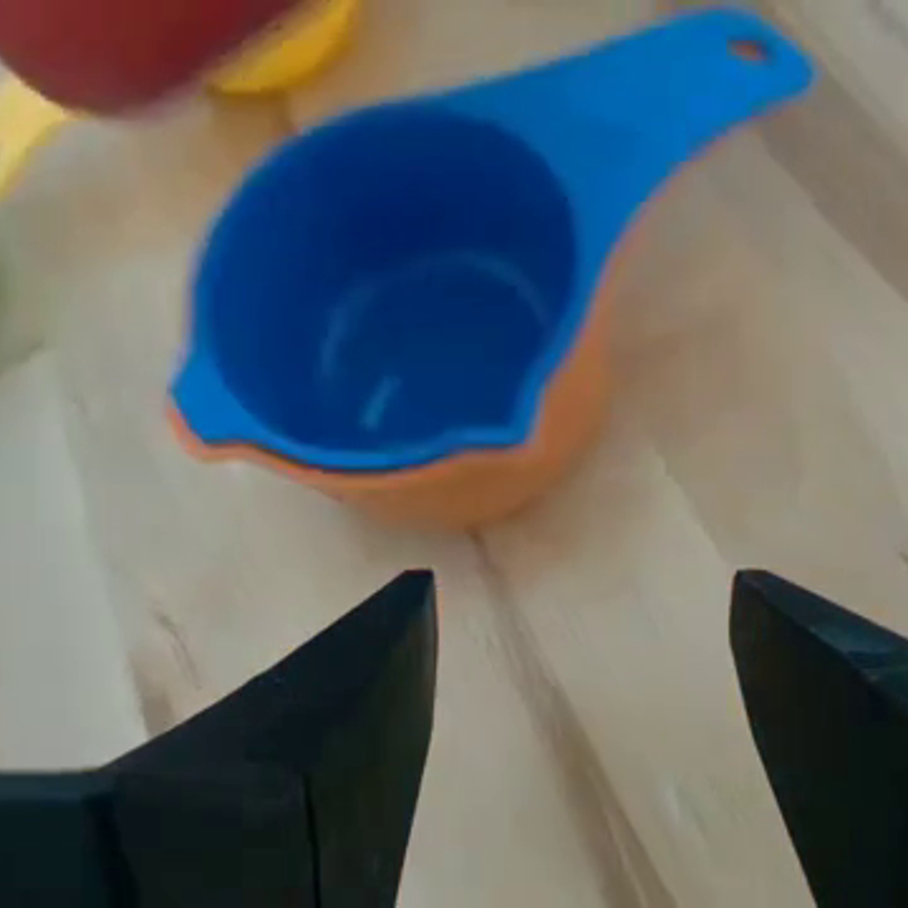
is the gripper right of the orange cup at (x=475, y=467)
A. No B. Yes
B. Yes
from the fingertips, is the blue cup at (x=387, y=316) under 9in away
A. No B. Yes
B. Yes
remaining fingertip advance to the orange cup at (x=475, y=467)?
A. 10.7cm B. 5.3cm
B. 5.3cm
